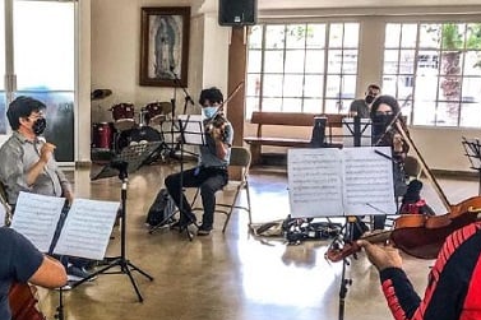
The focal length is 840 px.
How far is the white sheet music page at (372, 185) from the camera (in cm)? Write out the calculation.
Edges: (369, 146), (369, 215)
Physical span ≈ 29.3 cm
Apparent span = 215 - 146 = 69 px
Distance = focal length × physical span / apparent span = 840 × 29.3 / 69 = 356.7 cm
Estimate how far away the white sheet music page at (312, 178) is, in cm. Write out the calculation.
Edges: (315, 148), (315, 217)
Physical span ≈ 29.4 cm
Apparent span = 217 - 148 = 69 px
Distance = focal length × physical span / apparent span = 840 × 29.4 / 69 = 357.9 cm
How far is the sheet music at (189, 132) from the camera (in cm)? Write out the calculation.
Edges: (190, 114), (190, 145)
Physical span ≈ 25.9 cm
Apparent span = 145 - 114 = 31 px
Distance = focal length × physical span / apparent span = 840 × 25.9 / 31 = 701.8 cm
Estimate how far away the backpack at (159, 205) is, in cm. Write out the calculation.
Edges: (168, 191), (149, 227)
Physical span ≈ 35.2 cm
Apparent span = √((168 - 149)² + (227 - 191)²) = 41 px
Distance = focal length × physical span / apparent span = 840 × 35.2 / 41 = 721.2 cm
